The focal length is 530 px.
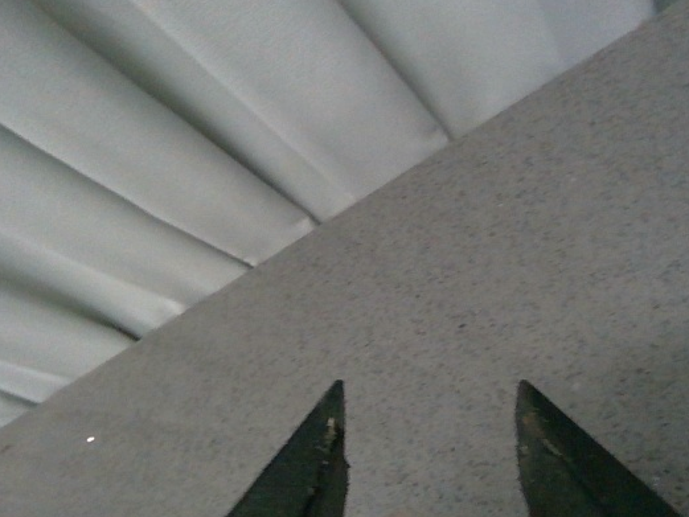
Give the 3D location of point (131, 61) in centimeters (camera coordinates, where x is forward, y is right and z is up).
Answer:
(36.9, -14.4, 13.4)

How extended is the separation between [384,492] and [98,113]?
0.304 metres

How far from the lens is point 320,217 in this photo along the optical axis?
481 millimetres

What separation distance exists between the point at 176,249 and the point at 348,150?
184mm

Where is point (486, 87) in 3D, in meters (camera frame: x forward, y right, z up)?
(0.400, 0.108, 0.130)

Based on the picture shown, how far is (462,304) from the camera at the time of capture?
0.341 meters

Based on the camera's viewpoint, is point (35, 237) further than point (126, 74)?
Yes

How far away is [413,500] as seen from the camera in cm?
29.9

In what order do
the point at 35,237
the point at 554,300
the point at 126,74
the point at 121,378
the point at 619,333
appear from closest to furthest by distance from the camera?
the point at 619,333
the point at 554,300
the point at 126,74
the point at 35,237
the point at 121,378

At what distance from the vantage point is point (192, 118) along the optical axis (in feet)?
1.334

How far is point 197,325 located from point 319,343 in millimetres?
171

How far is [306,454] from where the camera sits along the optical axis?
2.99 inches

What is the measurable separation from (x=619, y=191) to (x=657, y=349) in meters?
0.102

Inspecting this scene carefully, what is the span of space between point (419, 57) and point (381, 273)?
16.1 cm

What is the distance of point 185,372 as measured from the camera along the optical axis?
503mm

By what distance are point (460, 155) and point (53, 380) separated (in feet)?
1.753

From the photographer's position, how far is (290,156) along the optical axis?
16.78 inches

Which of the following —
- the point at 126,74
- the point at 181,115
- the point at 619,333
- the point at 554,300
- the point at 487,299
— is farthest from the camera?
the point at 181,115

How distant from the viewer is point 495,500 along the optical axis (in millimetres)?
270

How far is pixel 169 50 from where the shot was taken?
1.173ft

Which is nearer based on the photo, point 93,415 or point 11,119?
point 11,119

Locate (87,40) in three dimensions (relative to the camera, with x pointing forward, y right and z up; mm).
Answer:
(358, -168, 143)

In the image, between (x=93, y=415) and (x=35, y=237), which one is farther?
(x=93, y=415)
